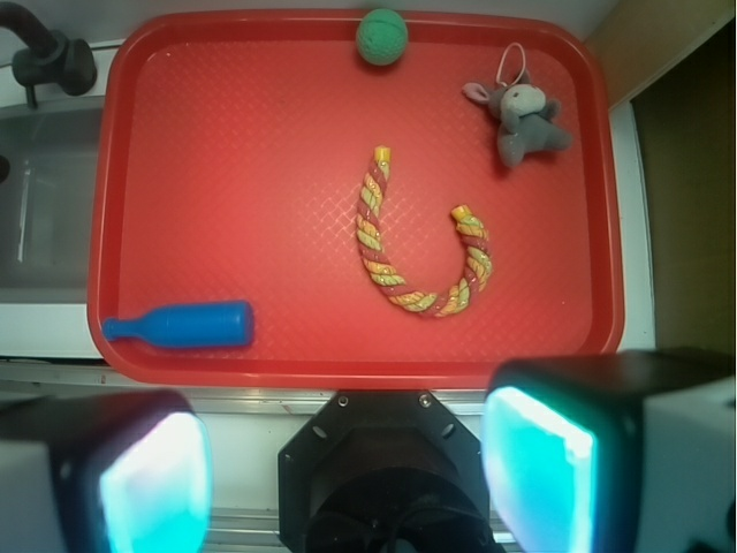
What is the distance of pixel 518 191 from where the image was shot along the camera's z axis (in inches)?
11.57

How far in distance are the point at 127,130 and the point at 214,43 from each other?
0.103 m

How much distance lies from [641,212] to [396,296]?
0.218m

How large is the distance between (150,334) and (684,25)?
0.415 metres

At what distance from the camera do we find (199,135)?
299 millimetres

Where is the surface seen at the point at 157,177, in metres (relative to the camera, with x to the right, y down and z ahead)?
(-0.153, -0.083, 0.296)

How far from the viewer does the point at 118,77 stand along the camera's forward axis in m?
0.291

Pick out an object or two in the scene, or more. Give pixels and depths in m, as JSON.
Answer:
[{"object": "bottle", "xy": [184, 325], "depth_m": 0.263}]

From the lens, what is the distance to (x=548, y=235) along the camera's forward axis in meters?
0.292

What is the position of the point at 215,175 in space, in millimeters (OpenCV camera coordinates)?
(-106, -84, 296)

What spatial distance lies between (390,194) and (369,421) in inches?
6.60

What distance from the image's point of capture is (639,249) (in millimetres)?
295

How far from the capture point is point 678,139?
10.29 inches

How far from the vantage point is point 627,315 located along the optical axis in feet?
0.955

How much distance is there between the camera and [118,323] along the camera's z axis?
0.274 metres
